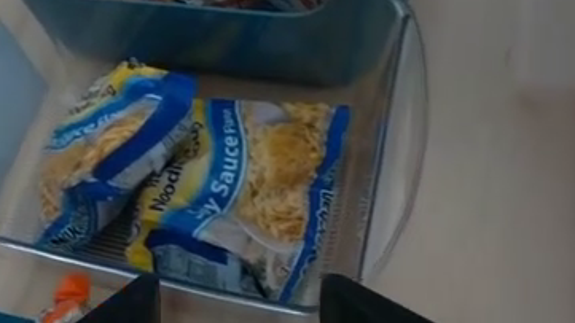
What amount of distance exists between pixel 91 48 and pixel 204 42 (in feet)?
0.278

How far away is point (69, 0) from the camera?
0.966 ft

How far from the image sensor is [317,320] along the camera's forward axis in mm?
269

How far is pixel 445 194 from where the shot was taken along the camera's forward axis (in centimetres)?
30.9

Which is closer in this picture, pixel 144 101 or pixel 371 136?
pixel 144 101

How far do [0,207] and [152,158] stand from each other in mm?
130

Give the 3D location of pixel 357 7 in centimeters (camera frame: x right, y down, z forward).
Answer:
(3.2, -7.4, 26.8)

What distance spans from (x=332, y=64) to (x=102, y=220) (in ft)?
0.524

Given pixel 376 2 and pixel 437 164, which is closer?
pixel 376 2

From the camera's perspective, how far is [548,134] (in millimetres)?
328

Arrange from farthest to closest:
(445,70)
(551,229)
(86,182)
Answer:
(445,70) → (551,229) → (86,182)

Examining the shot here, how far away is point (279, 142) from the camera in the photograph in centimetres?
27.2

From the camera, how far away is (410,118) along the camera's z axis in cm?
33.5

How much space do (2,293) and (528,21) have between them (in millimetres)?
372

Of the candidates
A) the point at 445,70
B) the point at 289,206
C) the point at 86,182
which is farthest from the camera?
the point at 445,70

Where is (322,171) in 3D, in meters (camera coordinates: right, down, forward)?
(0.017, 0.005, 0.276)

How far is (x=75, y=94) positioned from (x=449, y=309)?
27.1 cm

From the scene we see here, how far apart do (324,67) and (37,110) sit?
188mm

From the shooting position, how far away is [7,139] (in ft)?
0.992

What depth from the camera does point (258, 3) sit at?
12.55 inches

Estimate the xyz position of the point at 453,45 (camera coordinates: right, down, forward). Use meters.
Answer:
(0.104, -0.074, 0.363)

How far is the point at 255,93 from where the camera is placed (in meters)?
0.341

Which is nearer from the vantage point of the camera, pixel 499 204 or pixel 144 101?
pixel 144 101
